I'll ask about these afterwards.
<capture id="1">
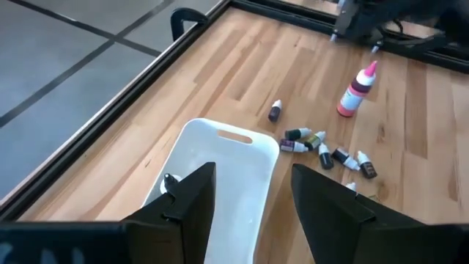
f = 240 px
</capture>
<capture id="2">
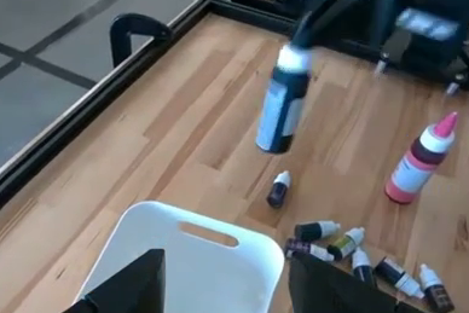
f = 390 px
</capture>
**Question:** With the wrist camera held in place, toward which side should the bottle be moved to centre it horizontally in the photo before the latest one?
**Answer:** Left

